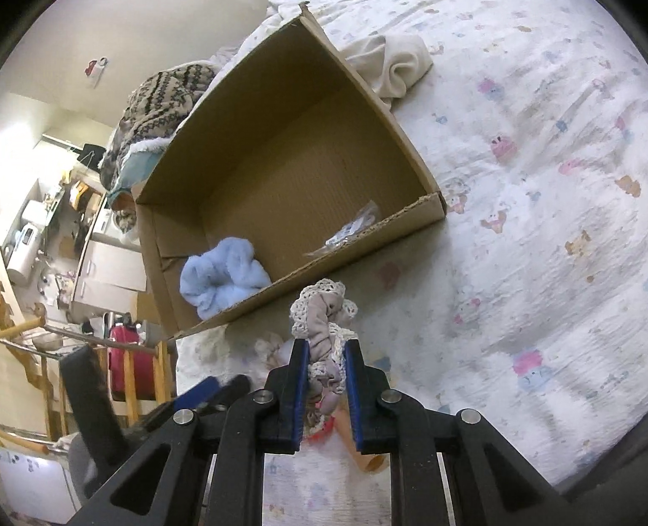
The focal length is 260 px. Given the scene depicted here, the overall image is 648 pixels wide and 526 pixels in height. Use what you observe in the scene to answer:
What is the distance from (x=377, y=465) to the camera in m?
0.134

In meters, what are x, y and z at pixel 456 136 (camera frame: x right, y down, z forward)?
(0.117, -0.115, 0.189)

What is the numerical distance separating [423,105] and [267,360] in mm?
291

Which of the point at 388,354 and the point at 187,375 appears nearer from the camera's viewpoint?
the point at 388,354

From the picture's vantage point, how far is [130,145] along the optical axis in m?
0.536

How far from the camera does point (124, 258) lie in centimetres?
217.3

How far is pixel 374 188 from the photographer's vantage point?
0.713ft

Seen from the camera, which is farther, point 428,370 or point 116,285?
point 116,285

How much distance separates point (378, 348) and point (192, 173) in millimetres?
276

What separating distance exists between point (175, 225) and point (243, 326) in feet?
0.540

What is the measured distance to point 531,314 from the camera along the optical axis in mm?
113

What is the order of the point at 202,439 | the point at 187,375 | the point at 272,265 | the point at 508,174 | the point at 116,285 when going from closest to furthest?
the point at 202,439 → the point at 508,174 → the point at 272,265 → the point at 187,375 → the point at 116,285

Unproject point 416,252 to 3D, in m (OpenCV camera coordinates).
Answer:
(0.070, -0.009, 0.189)

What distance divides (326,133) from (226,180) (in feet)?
0.496

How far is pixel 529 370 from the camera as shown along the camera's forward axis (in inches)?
4.20

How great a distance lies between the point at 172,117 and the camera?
0.628m

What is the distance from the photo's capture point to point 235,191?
30.6 centimetres

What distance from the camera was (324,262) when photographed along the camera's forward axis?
14.8cm

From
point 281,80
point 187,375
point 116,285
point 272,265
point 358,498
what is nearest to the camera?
point 358,498

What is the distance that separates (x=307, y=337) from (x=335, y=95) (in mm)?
239

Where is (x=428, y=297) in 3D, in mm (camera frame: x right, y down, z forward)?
(70, 22, 162)

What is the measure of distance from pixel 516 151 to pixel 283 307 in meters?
0.259

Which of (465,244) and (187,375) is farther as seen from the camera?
(187,375)
